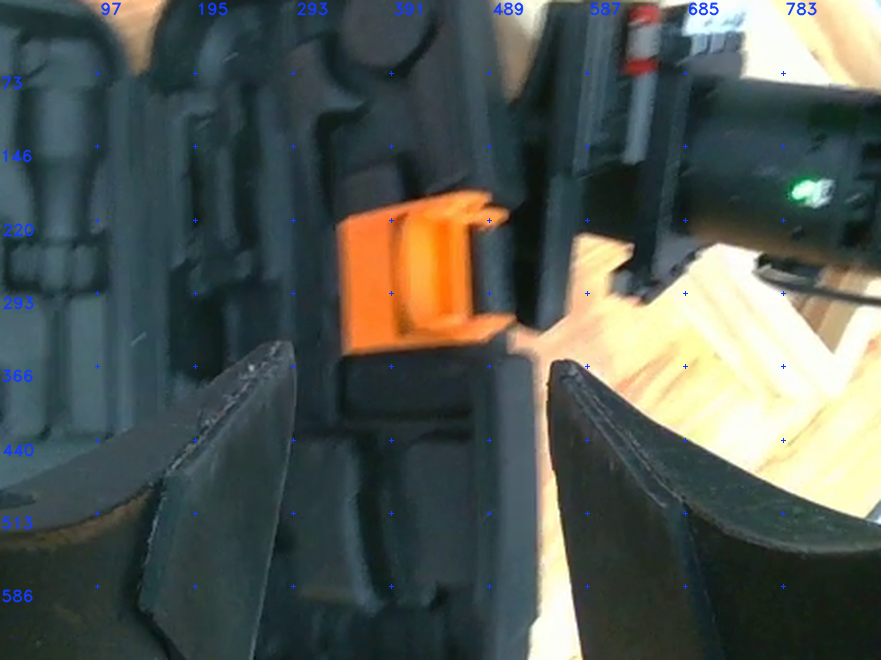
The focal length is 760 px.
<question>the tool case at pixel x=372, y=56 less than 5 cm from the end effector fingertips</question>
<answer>No.</answer>
